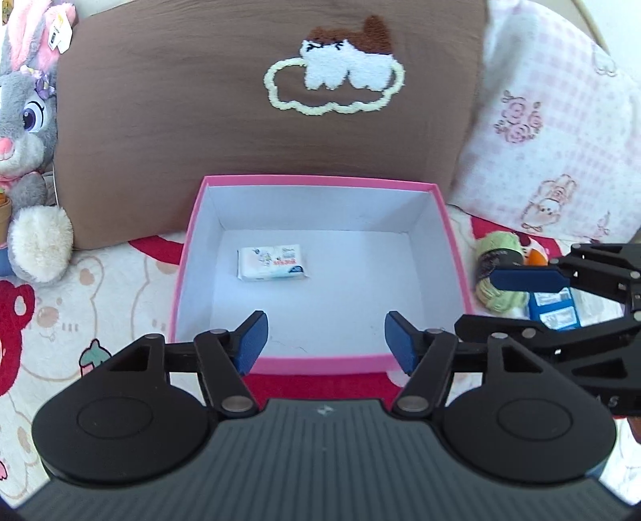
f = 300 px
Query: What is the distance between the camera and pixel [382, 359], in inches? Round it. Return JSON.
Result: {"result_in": 10}
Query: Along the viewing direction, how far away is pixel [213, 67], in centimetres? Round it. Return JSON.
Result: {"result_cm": 28}
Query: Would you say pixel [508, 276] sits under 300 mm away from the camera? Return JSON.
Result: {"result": true}
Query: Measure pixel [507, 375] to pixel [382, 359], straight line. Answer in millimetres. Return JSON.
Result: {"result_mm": 196}
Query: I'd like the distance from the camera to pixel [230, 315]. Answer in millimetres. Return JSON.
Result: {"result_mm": 349}
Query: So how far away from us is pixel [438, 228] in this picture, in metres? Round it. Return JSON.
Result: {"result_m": 0.34}
